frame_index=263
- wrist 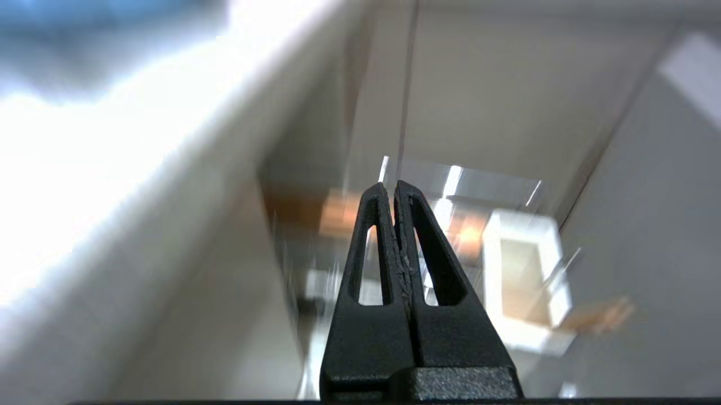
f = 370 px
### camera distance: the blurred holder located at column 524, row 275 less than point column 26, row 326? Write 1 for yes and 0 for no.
0

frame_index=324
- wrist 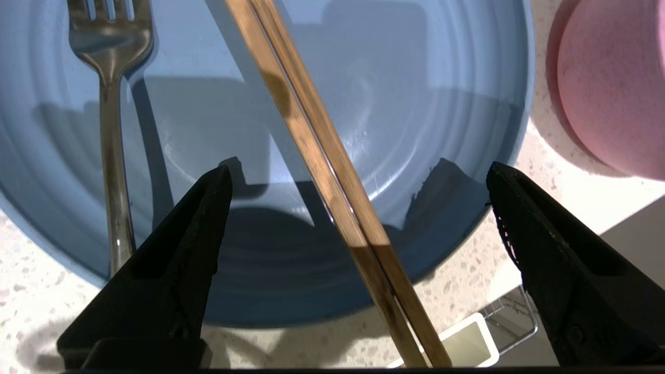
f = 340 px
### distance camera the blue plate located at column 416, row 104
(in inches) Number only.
5.7

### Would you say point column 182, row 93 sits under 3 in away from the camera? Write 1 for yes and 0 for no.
0

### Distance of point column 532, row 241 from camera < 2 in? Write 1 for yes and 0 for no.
0

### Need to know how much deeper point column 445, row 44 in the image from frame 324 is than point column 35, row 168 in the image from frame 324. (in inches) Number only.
1.2

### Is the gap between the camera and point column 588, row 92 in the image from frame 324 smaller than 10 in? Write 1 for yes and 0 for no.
1

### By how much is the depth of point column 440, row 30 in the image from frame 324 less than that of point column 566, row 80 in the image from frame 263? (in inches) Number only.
14.4

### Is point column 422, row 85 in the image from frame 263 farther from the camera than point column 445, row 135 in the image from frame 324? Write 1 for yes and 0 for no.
1

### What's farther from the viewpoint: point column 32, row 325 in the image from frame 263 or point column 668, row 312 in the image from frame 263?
point column 668, row 312 in the image from frame 263

